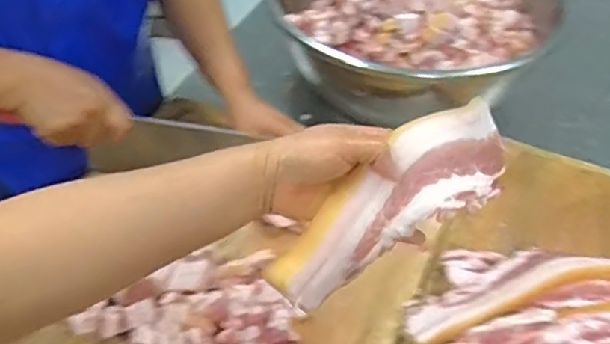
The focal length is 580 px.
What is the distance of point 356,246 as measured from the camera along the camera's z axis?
407 millimetres

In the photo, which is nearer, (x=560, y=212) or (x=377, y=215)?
(x=377, y=215)

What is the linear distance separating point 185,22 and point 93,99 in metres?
0.220

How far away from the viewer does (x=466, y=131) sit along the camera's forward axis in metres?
0.435

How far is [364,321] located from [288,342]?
0.090 metres

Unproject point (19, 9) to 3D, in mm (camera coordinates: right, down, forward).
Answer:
(-293, -167, 593)

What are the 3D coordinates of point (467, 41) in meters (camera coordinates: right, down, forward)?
(0.242, -0.194, 0.861)

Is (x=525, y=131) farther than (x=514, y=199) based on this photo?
Yes

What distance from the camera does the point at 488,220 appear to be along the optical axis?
2.347 ft

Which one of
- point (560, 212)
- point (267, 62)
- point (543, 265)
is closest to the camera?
point (543, 265)

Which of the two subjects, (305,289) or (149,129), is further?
(149,129)

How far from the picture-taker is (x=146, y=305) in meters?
0.608

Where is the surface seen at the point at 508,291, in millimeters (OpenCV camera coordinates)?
(208, 122, 591)

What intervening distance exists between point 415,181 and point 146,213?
0.598 ft

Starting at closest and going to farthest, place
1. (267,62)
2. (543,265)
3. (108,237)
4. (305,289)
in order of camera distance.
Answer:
(108,237) < (305,289) < (543,265) < (267,62)

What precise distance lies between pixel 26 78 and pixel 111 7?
150mm

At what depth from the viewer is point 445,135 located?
41.6 cm

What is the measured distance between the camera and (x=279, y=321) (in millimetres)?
602

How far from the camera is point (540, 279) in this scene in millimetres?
597

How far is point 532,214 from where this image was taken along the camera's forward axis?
0.773 metres

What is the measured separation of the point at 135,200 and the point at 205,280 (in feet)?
0.996

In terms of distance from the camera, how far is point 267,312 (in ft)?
2.004

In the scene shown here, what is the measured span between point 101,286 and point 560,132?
75.8cm
